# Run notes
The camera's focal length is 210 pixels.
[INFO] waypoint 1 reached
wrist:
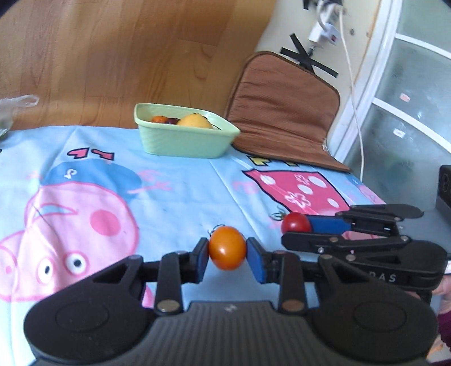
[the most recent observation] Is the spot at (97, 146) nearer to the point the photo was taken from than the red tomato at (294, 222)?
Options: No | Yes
No
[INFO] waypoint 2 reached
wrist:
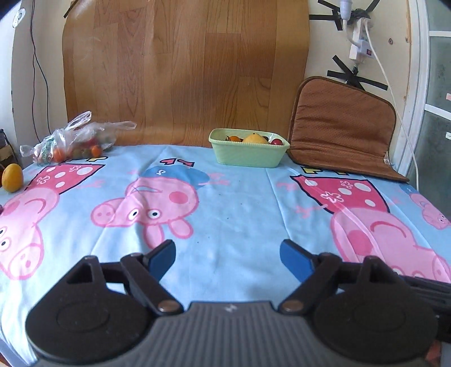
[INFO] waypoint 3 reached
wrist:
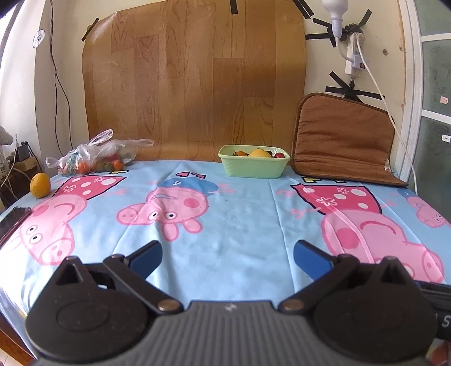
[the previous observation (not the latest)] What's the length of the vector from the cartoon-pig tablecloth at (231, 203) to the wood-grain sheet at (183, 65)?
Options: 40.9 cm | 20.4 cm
40.9 cm
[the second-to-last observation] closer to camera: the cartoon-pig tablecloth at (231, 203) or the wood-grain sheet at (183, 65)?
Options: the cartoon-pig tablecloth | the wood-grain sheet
the cartoon-pig tablecloth
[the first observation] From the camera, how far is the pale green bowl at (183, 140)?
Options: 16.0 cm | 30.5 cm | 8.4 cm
30.5 cm
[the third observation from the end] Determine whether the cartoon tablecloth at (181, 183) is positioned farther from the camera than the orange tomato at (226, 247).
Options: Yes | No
Yes
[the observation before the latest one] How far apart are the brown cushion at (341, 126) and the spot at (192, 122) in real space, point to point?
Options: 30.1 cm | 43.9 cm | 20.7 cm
43.9 cm
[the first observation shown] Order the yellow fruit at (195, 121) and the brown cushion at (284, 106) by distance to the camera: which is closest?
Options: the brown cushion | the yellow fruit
the yellow fruit
